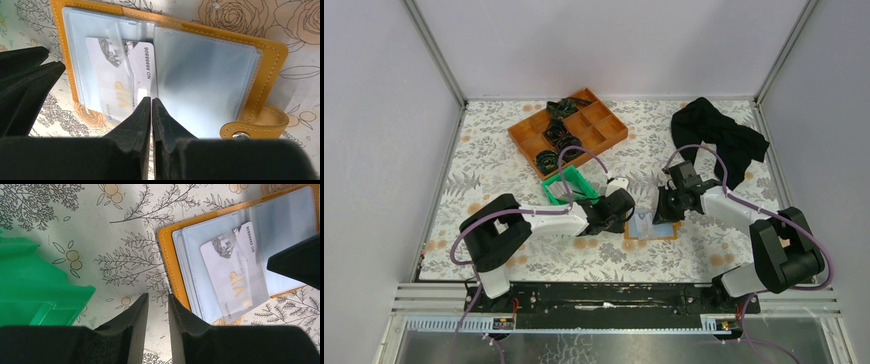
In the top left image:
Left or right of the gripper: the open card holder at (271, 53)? right
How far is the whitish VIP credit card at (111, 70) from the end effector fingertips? 4 centimeters
